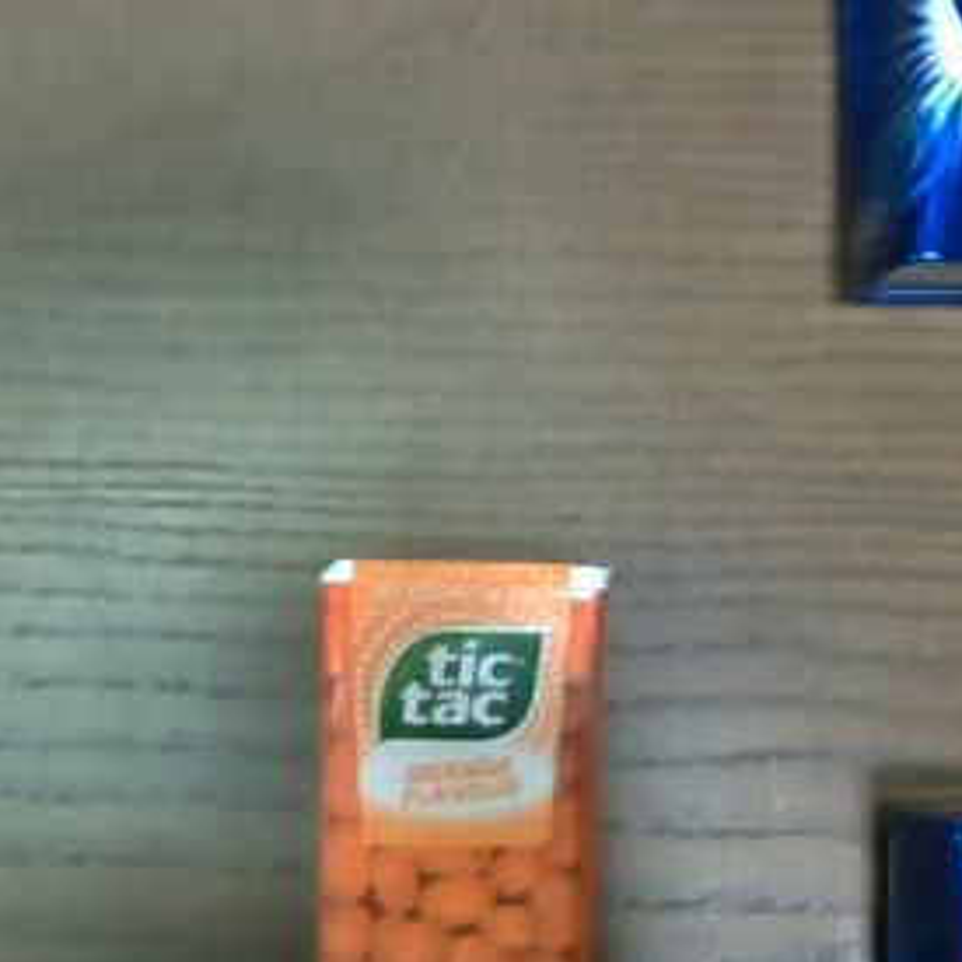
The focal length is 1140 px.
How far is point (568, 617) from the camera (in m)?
0.155
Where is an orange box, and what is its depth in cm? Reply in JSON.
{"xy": [460, 862], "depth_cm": 15.5}
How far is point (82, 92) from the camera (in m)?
0.162
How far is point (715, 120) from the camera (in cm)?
17.1
